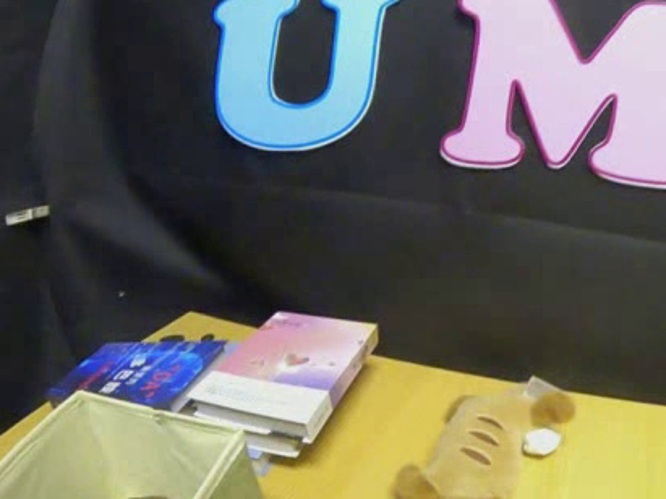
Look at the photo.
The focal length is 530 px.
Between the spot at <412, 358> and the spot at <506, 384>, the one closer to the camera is the spot at <506, 384>.
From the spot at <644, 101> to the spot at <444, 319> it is fifty centimetres.
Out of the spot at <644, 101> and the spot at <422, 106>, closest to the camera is the spot at <644, 101>.
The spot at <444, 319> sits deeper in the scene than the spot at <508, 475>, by thirty-seven centimetres.
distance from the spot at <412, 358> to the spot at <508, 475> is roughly forty-three centimetres
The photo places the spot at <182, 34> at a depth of ninety-three centimetres.
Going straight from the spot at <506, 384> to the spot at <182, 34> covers ninety-two centimetres.
